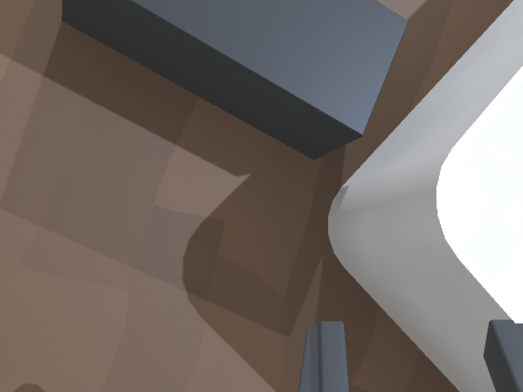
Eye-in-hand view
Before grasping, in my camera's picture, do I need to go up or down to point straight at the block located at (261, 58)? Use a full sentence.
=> In this camera frame, the fingers aim at the block located at (261, 58) once they move up.
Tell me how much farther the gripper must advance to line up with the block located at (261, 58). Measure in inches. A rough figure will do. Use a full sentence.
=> Moving straight along its axis, the tool tip reaches the level of the block located at (261, 58) after 3 inches.
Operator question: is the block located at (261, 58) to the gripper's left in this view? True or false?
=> true
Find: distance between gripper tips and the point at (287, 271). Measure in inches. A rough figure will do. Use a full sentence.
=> The separation between the fingertips and the point at (287, 271) measures 4 inches.
